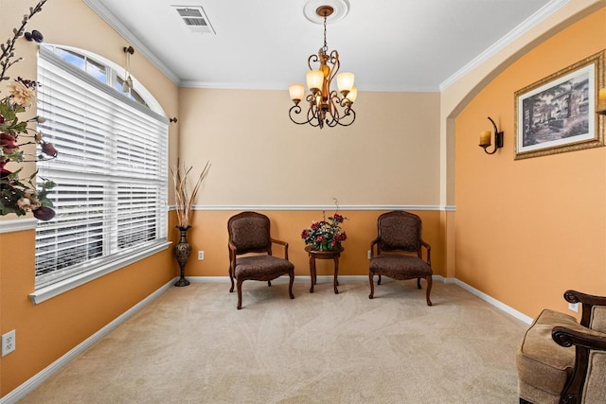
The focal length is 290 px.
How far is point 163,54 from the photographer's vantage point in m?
3.12

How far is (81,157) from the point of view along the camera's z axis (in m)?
2.24

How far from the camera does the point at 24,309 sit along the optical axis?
1748mm

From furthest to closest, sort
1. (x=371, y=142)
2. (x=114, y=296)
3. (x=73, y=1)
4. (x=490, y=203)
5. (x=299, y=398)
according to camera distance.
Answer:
(x=371, y=142)
(x=490, y=203)
(x=114, y=296)
(x=73, y=1)
(x=299, y=398)

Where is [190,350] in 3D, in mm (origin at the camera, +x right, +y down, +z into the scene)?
(-856, 1135, 2217)

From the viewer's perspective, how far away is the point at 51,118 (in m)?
1.94

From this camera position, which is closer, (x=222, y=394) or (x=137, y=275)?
(x=222, y=394)

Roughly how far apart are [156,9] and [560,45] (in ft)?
10.9

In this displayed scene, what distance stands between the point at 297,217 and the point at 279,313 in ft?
4.65

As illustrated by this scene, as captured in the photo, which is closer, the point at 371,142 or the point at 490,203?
the point at 490,203

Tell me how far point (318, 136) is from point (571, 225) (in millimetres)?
2734

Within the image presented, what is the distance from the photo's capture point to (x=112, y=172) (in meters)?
2.59

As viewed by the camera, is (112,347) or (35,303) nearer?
(35,303)

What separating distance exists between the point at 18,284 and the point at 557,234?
388cm

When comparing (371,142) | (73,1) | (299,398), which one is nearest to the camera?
(299,398)

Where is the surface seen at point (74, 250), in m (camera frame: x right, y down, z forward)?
(-1.73, 0.37, 2.20)

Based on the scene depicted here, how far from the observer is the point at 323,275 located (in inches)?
157

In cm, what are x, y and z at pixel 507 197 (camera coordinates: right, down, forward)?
(209, -5, 296)

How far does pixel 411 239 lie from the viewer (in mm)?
3672

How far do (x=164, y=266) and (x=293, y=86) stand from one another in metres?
2.60

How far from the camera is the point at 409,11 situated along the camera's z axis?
2340 millimetres

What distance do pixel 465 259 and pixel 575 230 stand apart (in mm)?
1503

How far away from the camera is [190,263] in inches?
154
